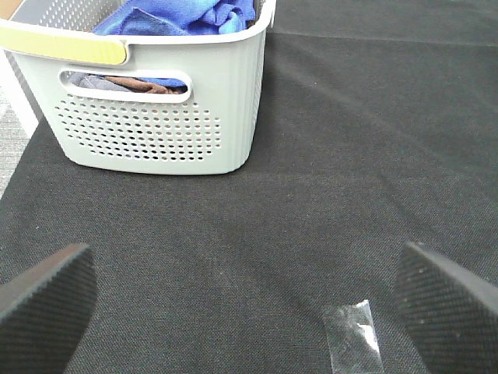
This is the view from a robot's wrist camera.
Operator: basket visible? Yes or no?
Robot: Yes
